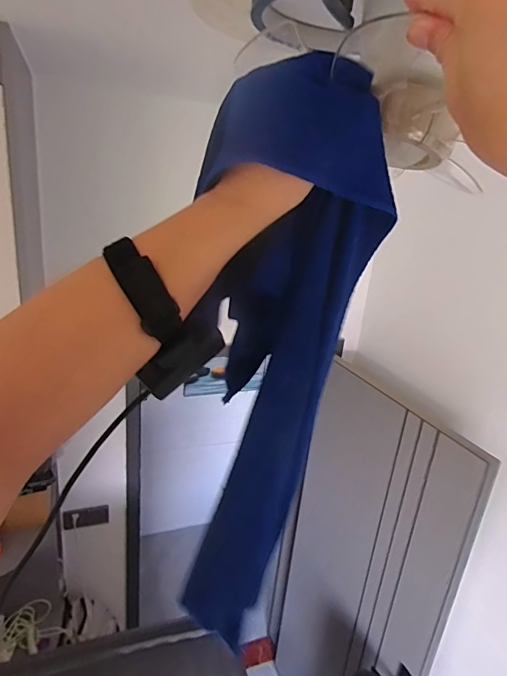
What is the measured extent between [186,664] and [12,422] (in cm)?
118.6

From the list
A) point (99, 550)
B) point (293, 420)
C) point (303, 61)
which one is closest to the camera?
point (303, 61)

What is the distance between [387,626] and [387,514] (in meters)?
0.441

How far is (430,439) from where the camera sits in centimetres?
139.5

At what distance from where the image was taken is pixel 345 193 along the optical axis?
0.330 m

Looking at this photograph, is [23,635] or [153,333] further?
[23,635]

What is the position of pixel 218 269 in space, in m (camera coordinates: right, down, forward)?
(-0.026, -0.050, 0.319)

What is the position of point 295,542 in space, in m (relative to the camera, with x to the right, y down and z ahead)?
(0.205, 1.009, 2.162)

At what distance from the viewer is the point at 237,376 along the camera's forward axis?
14.91 inches

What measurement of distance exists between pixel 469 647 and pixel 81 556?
154.9cm

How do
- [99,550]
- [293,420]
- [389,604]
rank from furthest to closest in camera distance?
[99,550] > [389,604] > [293,420]

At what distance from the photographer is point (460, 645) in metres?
1.715

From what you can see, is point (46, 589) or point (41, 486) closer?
point (41, 486)

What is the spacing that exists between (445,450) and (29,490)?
1225 millimetres

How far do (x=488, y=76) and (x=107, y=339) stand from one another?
236 mm

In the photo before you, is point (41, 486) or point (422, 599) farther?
point (422, 599)

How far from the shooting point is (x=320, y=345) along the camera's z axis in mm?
358

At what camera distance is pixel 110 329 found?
0.268 m

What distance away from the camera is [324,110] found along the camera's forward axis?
303 millimetres

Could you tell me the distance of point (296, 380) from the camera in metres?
0.348

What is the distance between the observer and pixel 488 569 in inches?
64.99

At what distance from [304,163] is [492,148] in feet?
0.465

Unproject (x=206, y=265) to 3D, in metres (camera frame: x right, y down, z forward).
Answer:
(-0.033, -0.051, 0.307)
